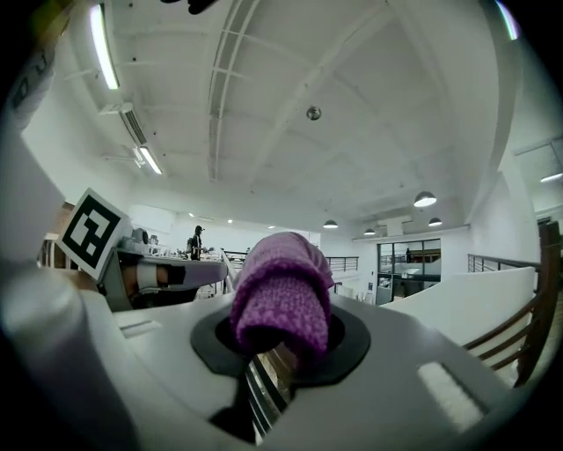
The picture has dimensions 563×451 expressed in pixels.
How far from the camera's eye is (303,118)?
2188mm

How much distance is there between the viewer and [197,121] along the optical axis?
73.19 inches

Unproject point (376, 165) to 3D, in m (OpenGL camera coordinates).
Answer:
(2.426, 1.520, -2.999)

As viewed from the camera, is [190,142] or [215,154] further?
[215,154]

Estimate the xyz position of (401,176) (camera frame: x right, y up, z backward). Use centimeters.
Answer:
(343.7, 134.9, -311.0)

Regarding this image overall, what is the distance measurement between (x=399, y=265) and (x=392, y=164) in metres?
5.393

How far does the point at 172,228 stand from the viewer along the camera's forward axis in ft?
20.366

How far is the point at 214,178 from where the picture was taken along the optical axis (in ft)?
12.622

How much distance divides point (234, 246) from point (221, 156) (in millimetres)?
5812

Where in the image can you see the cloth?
[281, 285]

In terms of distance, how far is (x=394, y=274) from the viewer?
5.421 meters

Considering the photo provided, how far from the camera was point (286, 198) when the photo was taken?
5.275m

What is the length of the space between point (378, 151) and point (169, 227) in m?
9.609

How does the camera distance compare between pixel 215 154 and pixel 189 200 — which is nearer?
pixel 215 154

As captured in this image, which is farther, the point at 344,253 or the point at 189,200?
the point at 344,253

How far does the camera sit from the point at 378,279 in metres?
6.094

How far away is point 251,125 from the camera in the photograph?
2266 mm

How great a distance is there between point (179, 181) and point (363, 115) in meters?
5.309
